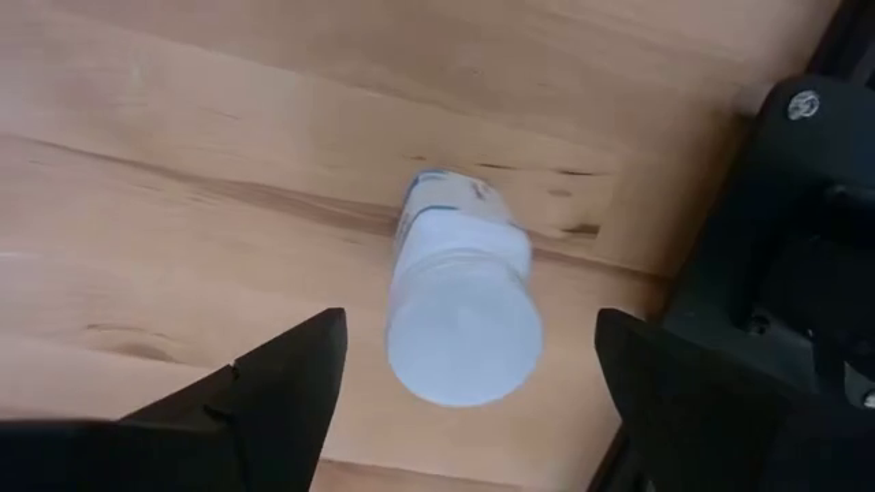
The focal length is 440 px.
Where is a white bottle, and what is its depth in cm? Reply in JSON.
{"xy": [462, 334], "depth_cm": 10.7}
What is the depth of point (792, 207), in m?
0.162
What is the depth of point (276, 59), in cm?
15.9
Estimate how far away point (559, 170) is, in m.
0.181
